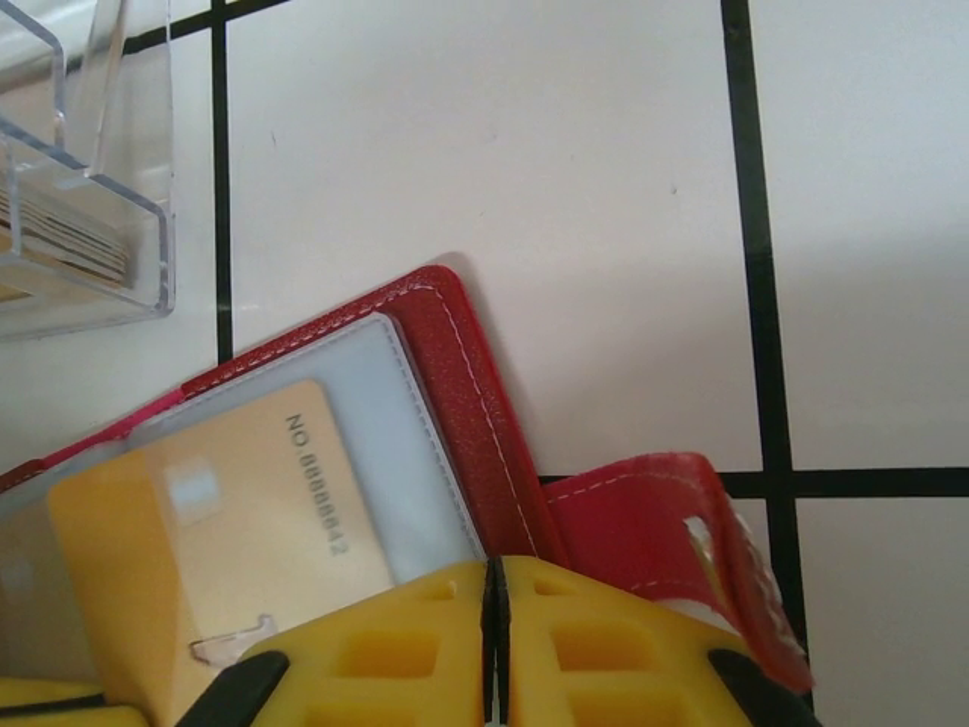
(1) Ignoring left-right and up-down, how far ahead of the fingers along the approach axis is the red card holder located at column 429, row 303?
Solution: 3.0 cm
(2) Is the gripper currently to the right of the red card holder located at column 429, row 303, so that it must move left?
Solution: yes
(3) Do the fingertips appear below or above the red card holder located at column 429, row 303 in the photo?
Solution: below
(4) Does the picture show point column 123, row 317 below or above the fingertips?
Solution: above
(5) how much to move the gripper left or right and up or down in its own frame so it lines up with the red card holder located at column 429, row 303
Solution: left 1.2 cm / up 3.6 cm
